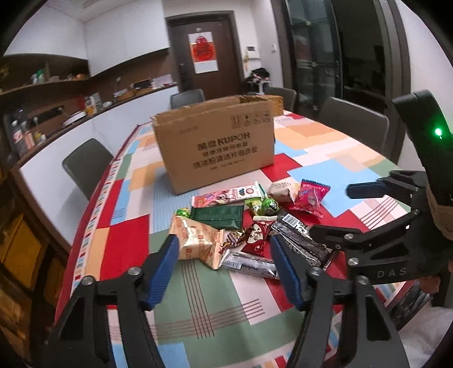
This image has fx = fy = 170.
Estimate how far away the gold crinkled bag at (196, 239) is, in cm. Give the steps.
Physical span ≈ 5.0 cm
Endpoints: (191, 259), (202, 223)
Span in the image = √((202 − 191)² + (259 − 223)²) = 38 px
Depth = focal length × physical span / span in the image = 170 × 5.0 / 38 = 22.4 cm
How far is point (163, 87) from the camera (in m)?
1.70
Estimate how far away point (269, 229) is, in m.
0.23
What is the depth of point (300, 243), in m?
0.20
